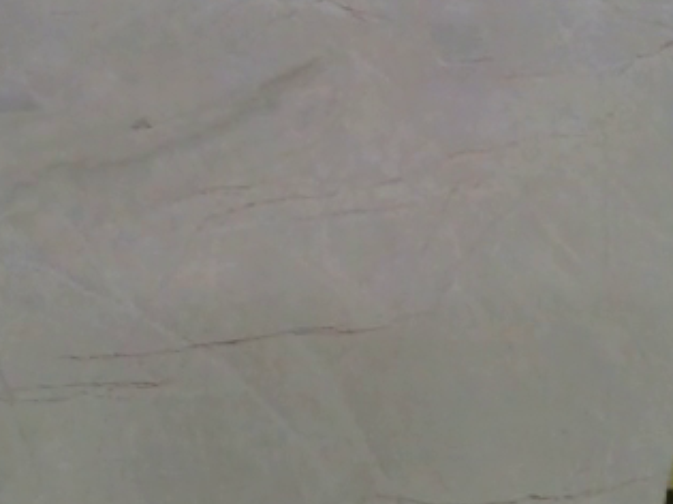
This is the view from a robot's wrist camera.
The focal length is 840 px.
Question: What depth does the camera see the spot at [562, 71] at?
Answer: Its depth is about 0.201 meters.

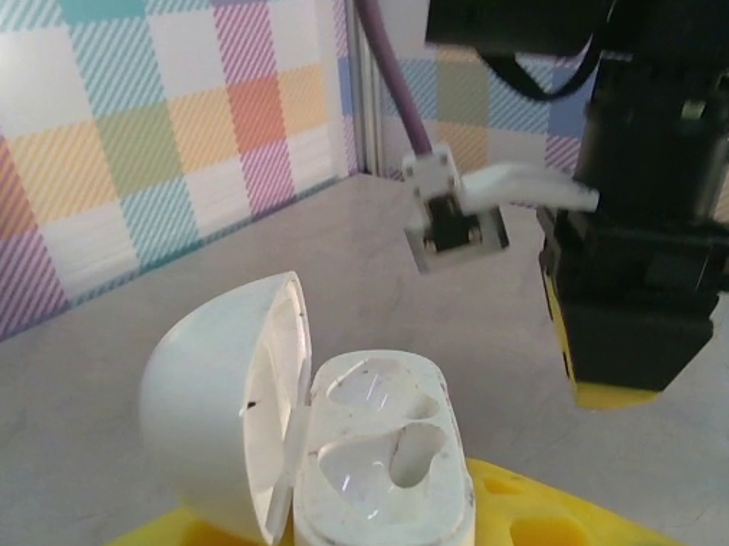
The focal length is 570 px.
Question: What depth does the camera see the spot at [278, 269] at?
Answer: Its depth is about 0.630 meters.

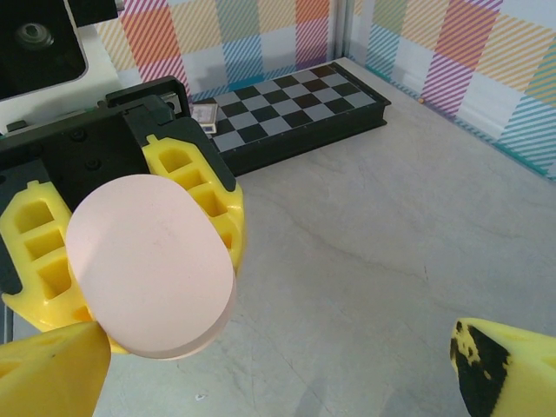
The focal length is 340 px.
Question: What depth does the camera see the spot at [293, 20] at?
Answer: Its depth is about 0.739 meters.

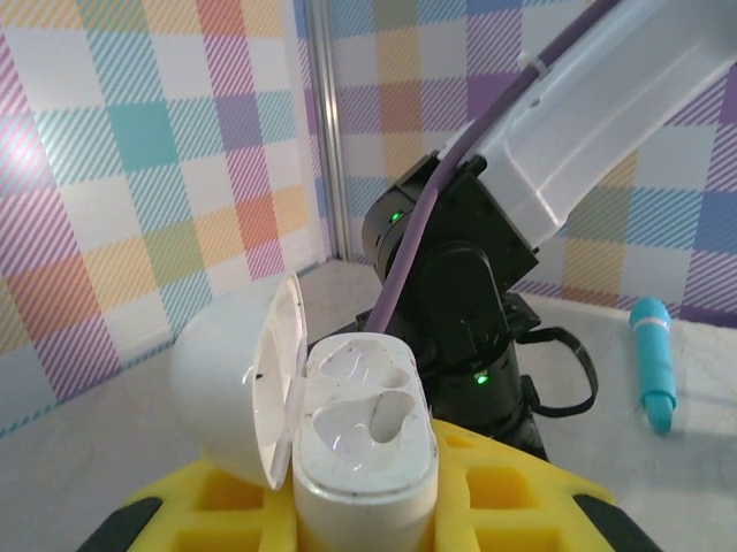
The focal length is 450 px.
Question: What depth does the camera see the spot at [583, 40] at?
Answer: Its depth is about 0.207 meters.

